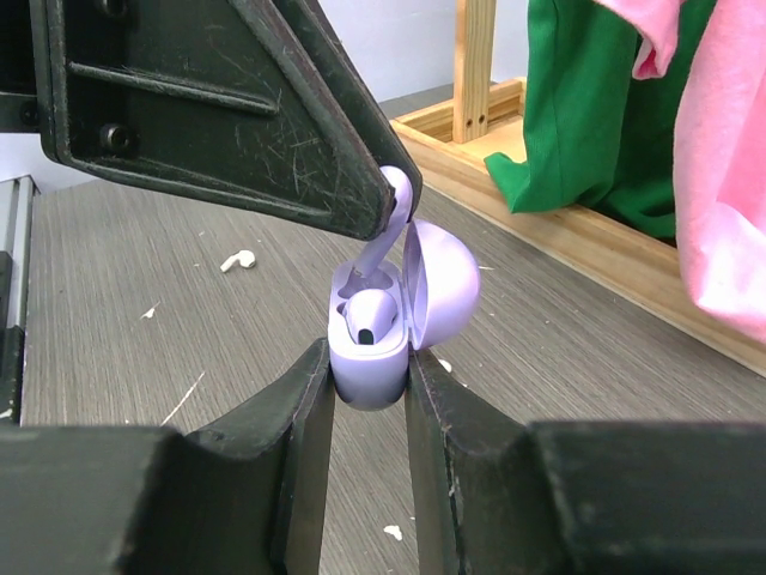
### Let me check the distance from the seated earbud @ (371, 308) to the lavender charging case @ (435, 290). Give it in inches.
0.6 in.

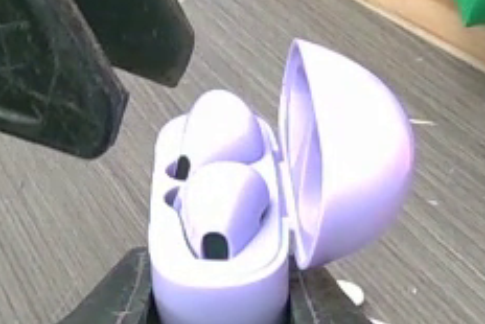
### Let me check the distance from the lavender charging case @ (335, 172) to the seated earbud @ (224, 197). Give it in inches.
0.6 in.

